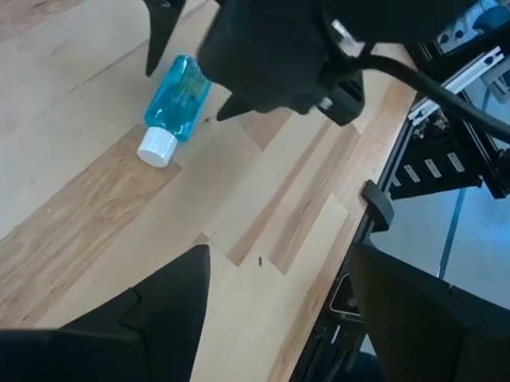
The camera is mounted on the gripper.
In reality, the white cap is 2.2 cm wide.
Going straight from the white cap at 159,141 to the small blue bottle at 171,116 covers 2.4 cm.
